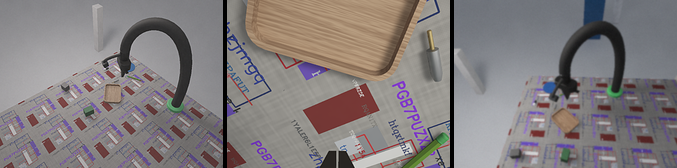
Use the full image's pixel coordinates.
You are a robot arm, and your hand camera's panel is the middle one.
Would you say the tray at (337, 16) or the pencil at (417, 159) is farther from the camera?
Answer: the pencil
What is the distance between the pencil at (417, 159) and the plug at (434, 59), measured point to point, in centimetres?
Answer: 11.8 cm
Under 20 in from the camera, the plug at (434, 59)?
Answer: yes
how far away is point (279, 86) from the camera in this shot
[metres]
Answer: 0.247 m
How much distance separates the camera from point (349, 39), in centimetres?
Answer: 21.8 cm
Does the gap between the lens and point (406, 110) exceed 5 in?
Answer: yes
